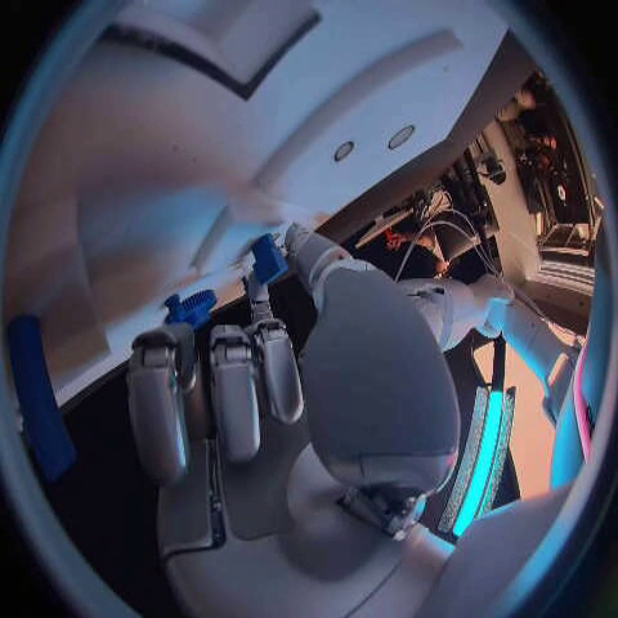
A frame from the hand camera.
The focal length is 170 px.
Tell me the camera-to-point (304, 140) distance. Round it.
around 0.06 meters
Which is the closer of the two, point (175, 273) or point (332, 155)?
point (332, 155)
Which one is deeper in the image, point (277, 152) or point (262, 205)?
point (262, 205)
